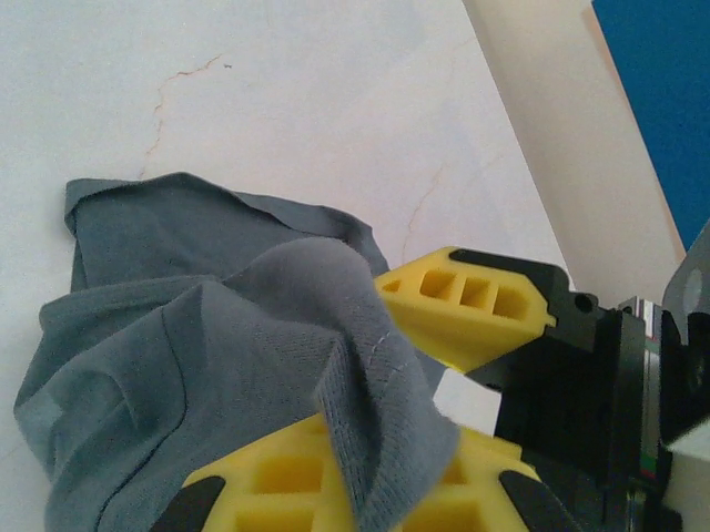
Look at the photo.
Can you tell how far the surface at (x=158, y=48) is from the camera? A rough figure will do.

34 centimetres

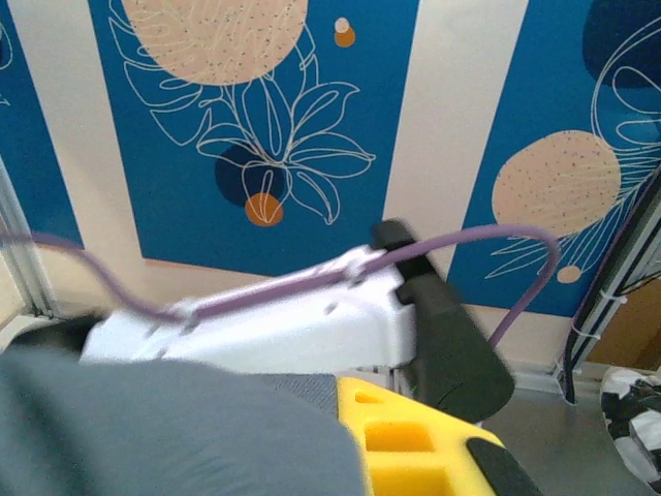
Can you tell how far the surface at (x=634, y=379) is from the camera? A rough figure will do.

67 centimetres

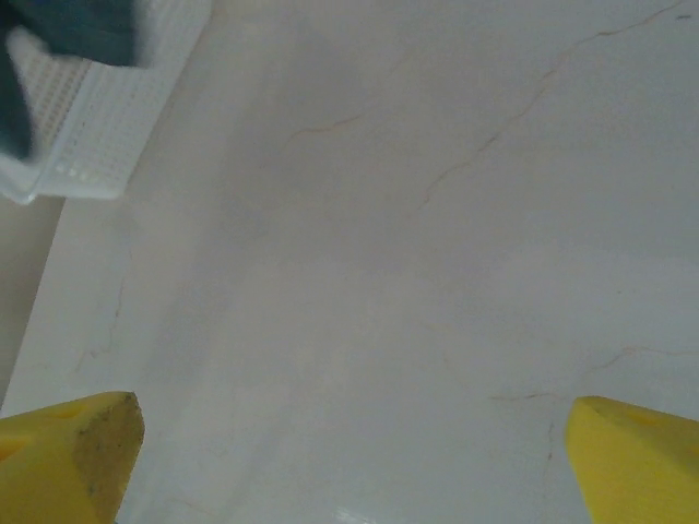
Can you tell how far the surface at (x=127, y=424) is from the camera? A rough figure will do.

9 centimetres

